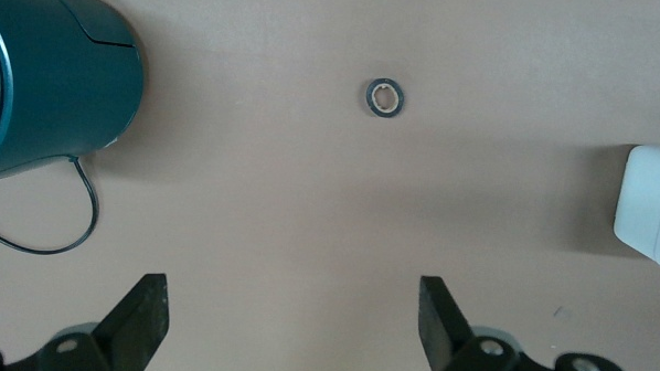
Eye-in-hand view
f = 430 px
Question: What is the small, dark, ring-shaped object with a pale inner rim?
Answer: A small roll of tape

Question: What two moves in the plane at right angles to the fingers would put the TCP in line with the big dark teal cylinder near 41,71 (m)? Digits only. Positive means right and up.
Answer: (-0.257, 0.108)

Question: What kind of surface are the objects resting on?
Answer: They are on a plain, smooth, pale beige-grey surface.

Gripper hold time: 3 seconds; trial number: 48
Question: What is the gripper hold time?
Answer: 3 seconds

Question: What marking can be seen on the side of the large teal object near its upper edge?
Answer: A thin dark curved seam line runs across it.

